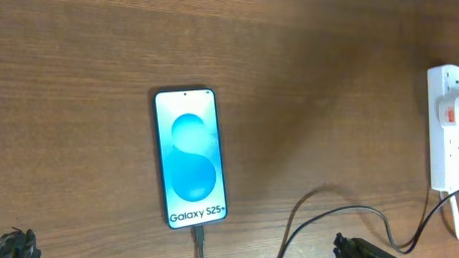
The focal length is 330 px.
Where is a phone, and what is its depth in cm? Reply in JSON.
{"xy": [185, 106], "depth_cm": 38.0}
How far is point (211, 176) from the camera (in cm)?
39.0
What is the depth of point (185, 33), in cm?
39.5
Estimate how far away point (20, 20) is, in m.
0.332
